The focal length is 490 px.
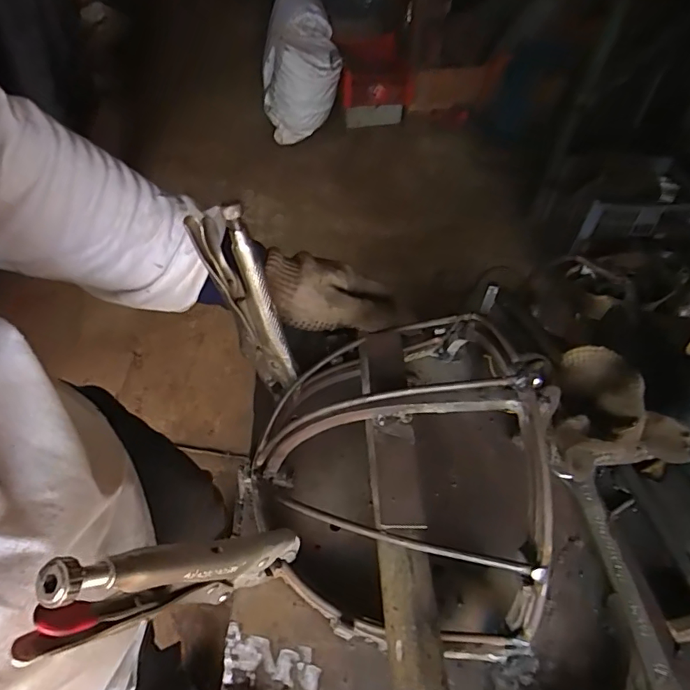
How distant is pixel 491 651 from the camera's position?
0.982ft

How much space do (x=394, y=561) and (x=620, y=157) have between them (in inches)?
76.28

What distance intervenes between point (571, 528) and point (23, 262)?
0.432 m

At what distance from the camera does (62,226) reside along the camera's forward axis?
31.3 centimetres

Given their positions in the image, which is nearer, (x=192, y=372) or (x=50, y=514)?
(x=50, y=514)

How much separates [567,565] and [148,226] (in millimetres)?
392

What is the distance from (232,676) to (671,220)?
172.0 centimetres

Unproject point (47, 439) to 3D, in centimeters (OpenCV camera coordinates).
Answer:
(-14.2, 4.5, 23.5)

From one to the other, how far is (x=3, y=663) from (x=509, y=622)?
264mm

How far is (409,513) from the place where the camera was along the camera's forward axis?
28.4 cm

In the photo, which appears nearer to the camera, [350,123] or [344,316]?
[344,316]

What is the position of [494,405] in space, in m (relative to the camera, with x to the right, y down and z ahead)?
(0.097, 0.039, 0.318)

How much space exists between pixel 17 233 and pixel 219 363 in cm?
122.9

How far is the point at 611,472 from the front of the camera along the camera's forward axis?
0.415m

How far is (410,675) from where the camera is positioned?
0.891 feet

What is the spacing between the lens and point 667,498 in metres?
0.402

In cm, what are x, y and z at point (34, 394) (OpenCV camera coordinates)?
(-15.2, 2.4, 24.0)

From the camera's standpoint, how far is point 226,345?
152.3 cm

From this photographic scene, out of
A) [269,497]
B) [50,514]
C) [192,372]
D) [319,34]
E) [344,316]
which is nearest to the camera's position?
[50,514]

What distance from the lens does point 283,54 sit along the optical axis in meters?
1.853

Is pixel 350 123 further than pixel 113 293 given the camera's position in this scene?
Yes

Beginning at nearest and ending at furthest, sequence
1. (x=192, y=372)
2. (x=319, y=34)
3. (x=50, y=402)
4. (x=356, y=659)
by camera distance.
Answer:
(x=50, y=402) → (x=356, y=659) → (x=192, y=372) → (x=319, y=34)

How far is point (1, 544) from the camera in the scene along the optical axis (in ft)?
0.655
